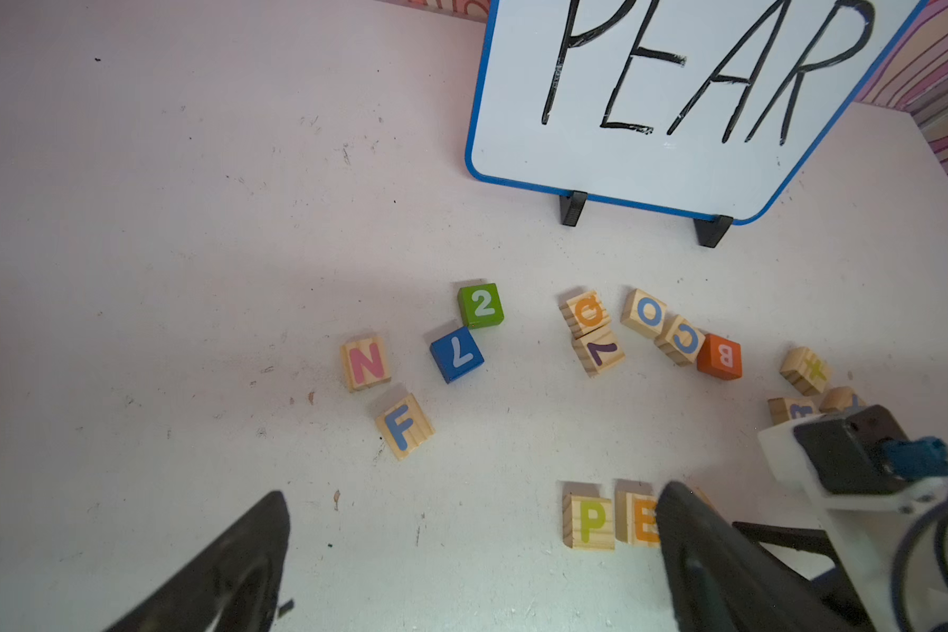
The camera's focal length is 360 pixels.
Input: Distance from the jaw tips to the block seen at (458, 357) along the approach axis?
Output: About 0.151 metres
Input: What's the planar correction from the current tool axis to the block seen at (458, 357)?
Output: 0.001 metres right, then 0.055 metres down
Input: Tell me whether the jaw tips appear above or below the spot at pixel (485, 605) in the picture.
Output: Above
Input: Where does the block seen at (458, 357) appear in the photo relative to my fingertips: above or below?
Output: Above
